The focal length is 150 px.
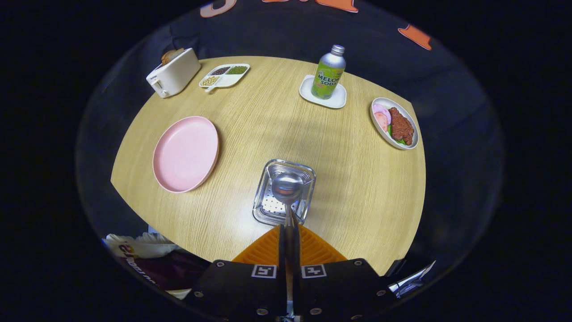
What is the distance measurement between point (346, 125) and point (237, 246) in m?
0.43

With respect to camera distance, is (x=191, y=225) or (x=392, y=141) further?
(x=392, y=141)

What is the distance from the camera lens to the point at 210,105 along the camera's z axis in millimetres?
352

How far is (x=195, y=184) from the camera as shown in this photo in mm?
280

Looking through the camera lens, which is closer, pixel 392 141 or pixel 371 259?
pixel 371 259

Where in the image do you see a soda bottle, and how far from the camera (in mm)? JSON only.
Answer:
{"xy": [328, 72], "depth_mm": 261}

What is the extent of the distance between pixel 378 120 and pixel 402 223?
1.103 ft

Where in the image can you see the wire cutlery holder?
[272, 206]

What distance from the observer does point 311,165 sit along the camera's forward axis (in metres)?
0.32

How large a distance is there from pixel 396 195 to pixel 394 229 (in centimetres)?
10.5

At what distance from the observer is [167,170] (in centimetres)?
28.4

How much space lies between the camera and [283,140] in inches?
13.19

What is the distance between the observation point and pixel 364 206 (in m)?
0.30

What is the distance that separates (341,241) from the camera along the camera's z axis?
0.27 m

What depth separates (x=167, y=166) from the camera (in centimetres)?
28.6

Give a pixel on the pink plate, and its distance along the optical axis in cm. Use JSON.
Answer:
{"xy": [185, 153], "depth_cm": 30.3}

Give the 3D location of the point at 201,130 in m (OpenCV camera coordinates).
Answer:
(-0.228, -0.108, 0.318)

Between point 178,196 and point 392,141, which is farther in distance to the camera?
point 392,141

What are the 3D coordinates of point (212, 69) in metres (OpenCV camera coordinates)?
(-0.300, -0.431, 0.382)

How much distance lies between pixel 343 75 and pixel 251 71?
1.123 feet
